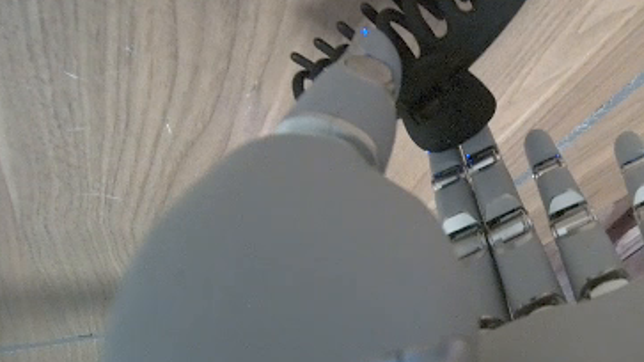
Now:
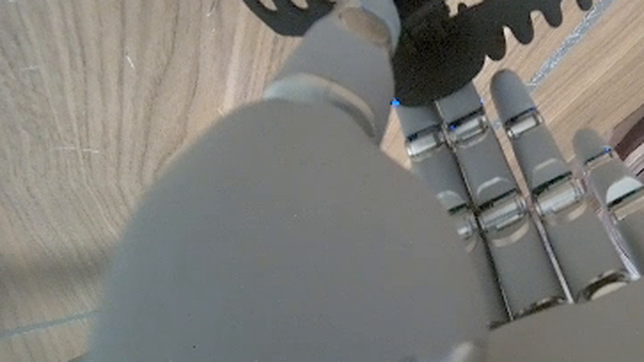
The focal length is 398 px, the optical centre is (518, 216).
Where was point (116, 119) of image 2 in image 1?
[143, 173]
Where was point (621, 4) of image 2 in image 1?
[629, 104]
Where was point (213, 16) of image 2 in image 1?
[252, 97]
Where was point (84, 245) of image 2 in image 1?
[85, 277]
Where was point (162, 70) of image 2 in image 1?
[196, 136]
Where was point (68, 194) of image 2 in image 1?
[82, 233]
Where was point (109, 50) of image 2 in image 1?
[151, 118]
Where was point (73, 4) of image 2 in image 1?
[128, 82]
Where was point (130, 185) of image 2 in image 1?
[143, 228]
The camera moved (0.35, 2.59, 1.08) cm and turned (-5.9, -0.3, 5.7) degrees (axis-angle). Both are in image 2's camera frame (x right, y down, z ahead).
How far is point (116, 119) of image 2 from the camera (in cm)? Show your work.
Same point in image 1: (143, 173)
Lens distortion: small, but non-square pixels can throw off triangulation
Depth by eye ≈ 23.6 cm
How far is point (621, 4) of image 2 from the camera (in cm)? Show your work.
Same point in image 1: (629, 104)
Lens distortion: small, but non-square pixels can throw off triangulation
Depth by eye ≈ 34.7 cm
